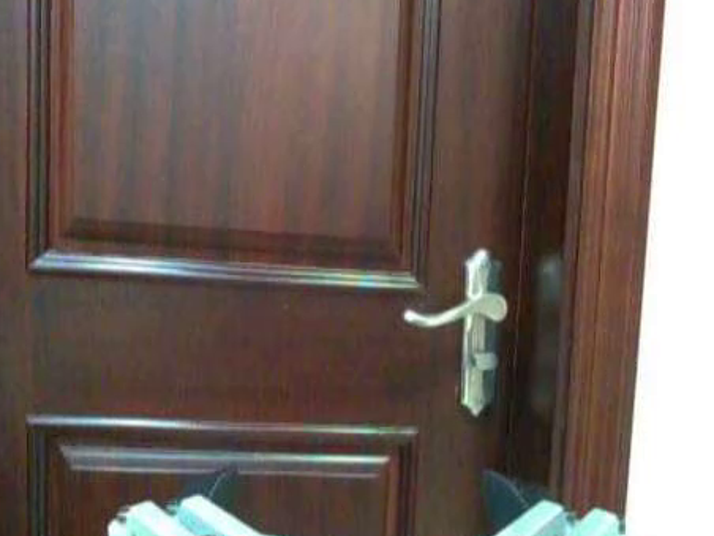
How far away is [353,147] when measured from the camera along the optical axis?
0.637m

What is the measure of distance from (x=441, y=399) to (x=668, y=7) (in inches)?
15.89

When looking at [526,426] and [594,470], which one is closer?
[594,470]

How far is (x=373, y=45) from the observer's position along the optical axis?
2.095 ft

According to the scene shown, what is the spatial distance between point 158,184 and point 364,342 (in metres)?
0.286

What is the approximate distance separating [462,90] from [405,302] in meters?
0.205

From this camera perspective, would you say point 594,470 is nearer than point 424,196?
Yes

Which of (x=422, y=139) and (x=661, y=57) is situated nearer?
(x=661, y=57)

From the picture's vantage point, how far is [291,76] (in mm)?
630

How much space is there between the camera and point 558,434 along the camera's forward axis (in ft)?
1.825

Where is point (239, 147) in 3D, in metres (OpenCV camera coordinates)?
(-0.142, -0.108, 0.625)

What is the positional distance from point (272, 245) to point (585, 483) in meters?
0.402

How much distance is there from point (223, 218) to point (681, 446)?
1.859 feet

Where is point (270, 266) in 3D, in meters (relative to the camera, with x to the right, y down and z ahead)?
(-0.105, -0.001, 0.628)

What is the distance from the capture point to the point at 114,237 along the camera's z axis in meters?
0.611

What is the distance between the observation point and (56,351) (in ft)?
1.985

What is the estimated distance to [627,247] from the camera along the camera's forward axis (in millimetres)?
544

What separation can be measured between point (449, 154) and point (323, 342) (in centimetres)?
23.2

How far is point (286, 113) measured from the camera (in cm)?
63.0

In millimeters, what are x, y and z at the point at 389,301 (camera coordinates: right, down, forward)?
(40, 31, 641)

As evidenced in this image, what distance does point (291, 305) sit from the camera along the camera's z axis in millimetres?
630
